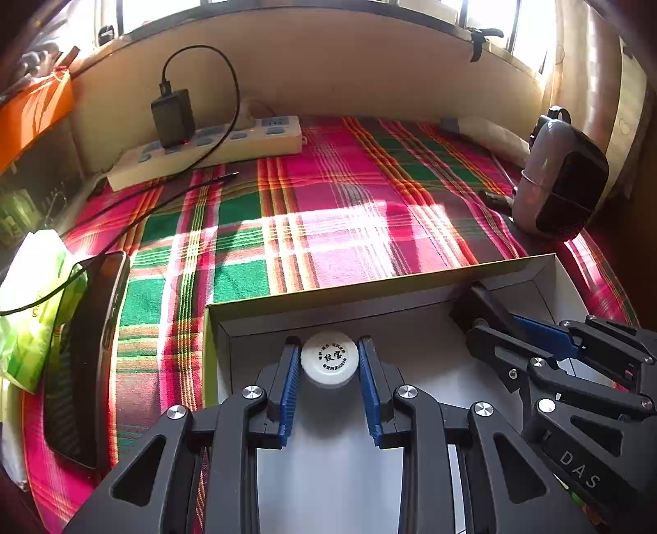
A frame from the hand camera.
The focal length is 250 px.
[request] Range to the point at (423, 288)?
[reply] ~13.1 centimetres
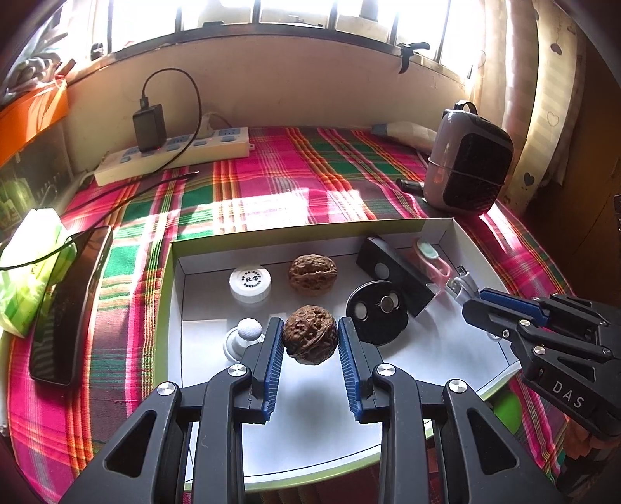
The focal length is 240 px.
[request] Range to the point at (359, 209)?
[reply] ~24.8 centimetres
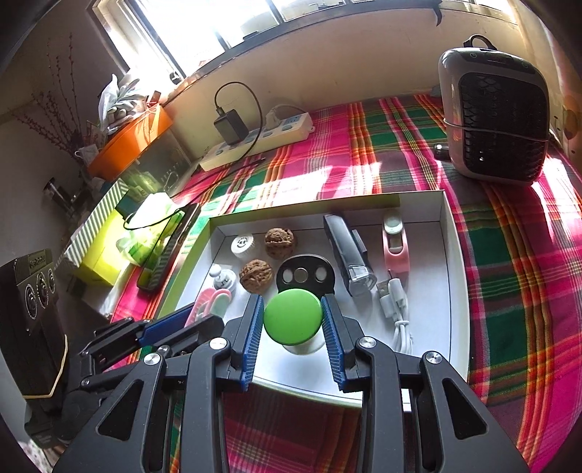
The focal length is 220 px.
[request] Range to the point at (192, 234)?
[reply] ~31.8 centimetres
